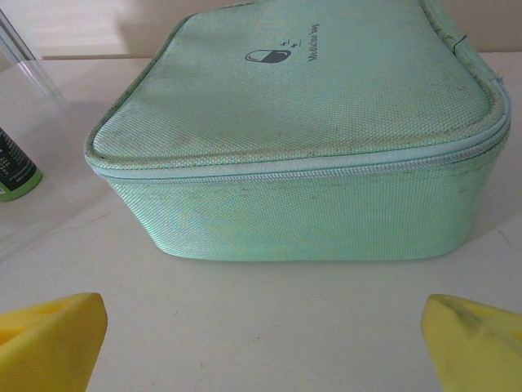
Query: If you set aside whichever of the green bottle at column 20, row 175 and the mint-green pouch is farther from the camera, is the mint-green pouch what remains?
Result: yes
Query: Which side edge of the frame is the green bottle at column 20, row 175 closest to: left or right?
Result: left
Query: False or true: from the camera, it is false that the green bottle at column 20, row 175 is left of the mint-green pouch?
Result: false
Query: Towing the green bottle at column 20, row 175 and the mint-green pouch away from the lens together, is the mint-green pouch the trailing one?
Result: yes
